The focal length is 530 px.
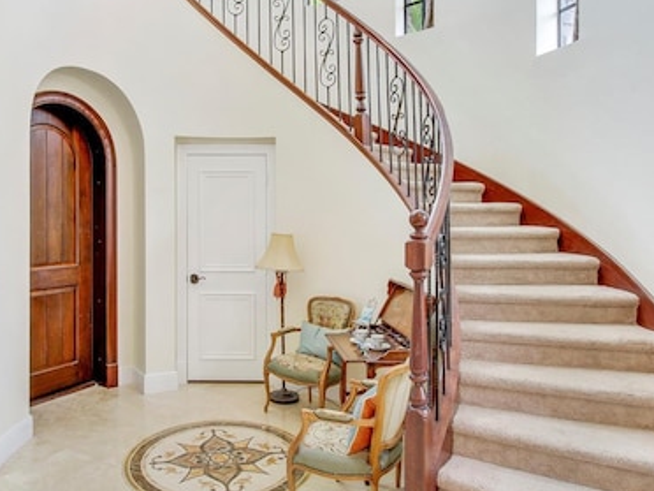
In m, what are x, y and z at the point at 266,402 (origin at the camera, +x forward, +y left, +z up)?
(4.51, 0.53, -1.30)

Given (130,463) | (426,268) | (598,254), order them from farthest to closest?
1. (598,254)
2. (130,463)
3. (426,268)

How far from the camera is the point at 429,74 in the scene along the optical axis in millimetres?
5548

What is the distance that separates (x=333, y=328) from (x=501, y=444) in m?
1.99

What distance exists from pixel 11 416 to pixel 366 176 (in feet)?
10.4

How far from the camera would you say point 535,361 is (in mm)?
3285

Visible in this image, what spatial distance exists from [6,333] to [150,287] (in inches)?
55.5

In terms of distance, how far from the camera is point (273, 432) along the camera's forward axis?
4011 mm

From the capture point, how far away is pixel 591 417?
2975 mm

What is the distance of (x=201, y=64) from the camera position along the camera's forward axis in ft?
15.1

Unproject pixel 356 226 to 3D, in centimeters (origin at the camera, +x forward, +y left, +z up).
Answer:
(455, -22, 17)

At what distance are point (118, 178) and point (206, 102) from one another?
107cm

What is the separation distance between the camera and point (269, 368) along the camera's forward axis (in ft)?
14.4

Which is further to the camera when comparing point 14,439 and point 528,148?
point 528,148

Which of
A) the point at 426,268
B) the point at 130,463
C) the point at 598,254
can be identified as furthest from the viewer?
the point at 598,254

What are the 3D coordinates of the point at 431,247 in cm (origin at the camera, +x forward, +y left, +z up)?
(268, -48, 0)

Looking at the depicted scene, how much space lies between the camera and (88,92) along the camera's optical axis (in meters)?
4.34

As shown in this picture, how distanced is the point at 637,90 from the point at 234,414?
12.1 feet

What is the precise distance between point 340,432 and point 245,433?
1.14 metres

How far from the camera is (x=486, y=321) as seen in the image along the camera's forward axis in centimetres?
354

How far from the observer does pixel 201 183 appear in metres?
4.90

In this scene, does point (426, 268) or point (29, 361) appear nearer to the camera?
point (426, 268)

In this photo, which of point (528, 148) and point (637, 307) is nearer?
point (637, 307)
